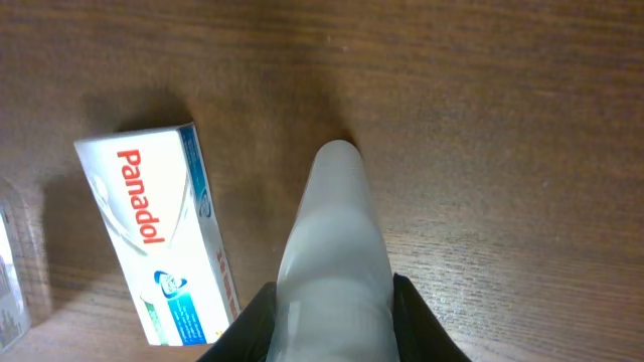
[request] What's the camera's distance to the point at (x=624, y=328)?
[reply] 0.192 metres
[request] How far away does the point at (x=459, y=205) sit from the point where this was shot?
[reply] 0.175 metres
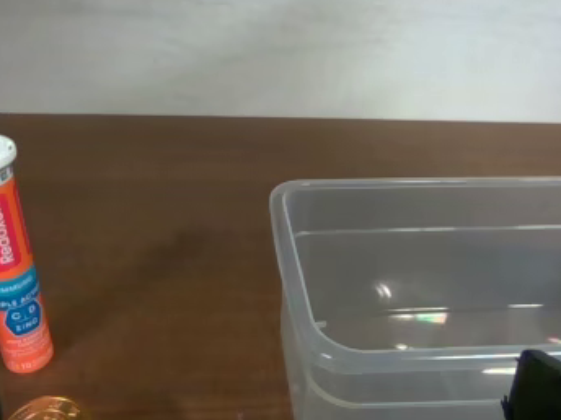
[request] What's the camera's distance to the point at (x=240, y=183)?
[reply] 0.495 metres
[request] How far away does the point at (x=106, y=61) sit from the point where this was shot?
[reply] 0.579 metres
